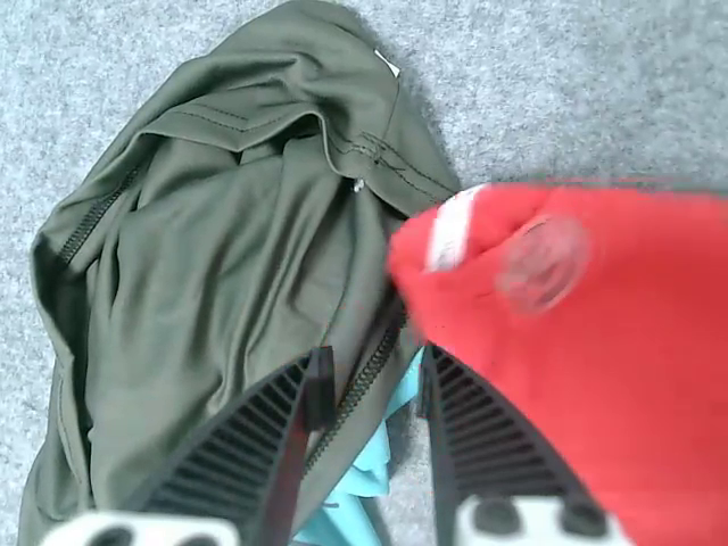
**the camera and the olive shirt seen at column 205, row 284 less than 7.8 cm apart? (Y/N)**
N

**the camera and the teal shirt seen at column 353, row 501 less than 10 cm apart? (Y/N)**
N

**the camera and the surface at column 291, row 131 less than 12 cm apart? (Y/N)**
N

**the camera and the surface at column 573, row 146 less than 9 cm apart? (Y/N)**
N

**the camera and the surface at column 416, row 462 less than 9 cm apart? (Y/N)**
N

